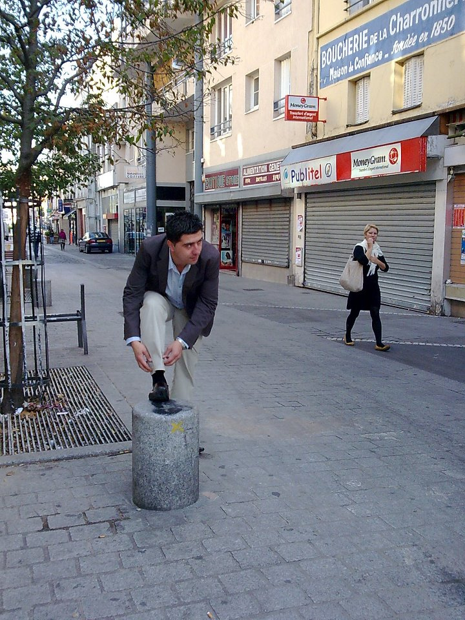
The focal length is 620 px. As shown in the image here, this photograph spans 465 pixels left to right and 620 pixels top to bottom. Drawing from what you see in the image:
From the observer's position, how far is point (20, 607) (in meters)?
2.81

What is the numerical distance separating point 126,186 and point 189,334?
3761 centimetres

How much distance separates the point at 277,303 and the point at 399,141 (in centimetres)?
454

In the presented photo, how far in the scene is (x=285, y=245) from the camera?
1916cm

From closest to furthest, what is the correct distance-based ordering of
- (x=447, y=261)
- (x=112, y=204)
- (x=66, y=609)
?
(x=66, y=609) → (x=447, y=261) → (x=112, y=204)

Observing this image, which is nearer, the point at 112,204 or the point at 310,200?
the point at 310,200

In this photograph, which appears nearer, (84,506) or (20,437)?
(84,506)

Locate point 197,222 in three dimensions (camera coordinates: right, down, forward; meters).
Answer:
(-0.21, -0.54, 3.79)

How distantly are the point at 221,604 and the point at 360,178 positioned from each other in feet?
40.3

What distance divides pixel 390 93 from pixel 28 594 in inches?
509

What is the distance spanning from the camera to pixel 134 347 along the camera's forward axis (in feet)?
12.7

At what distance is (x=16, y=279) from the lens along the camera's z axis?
5.69 metres

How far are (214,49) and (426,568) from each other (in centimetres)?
606

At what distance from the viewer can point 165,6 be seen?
683cm

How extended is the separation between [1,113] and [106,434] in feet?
12.0

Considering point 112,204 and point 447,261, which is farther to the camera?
point 112,204

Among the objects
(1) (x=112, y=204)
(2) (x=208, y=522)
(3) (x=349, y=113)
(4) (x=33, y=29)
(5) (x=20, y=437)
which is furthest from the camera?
(1) (x=112, y=204)

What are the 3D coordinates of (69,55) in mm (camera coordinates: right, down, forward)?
(-1698, -2654, 6453)

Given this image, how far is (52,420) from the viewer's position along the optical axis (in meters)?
5.48

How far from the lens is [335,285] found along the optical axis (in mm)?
16344

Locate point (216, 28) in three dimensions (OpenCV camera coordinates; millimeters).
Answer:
(-652, -11136, 24531)

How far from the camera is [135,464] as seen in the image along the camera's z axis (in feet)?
12.5

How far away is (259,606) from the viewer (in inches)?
113
